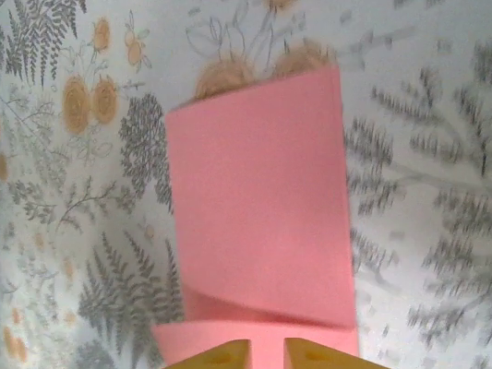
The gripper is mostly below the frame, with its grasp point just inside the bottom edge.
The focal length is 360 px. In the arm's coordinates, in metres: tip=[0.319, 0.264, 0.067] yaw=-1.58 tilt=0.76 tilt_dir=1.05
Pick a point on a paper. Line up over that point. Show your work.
Paper: at (261, 210)
Spot straight below the gripper: (359, 301)
Error right in the image ≈ -0.045 m
Error up in the image ≈ 0.034 m
Image right, in the arm's axes = (cos(yaw), sin(yaw)) = (cos(-1.58), sin(-1.58)) = (-0.009, -1.000)
Image up, in the arm's axes = (-sin(yaw), cos(yaw)) = (1.000, -0.009)
Move = error right × image right + error up × image up = -0.045 × (-0.009, -1.000) + 0.034 × (1.000, -0.009) = (0.034, 0.045) m
Target = tip + move = (0.319, 0.264) + (0.034, 0.045) = (0.353, 0.309) m
Distance to move = √(0.034² + 0.045²) = 0.056 m
Lined up already (within 0.02 m)? 0.056 ≥ 0.02, so no
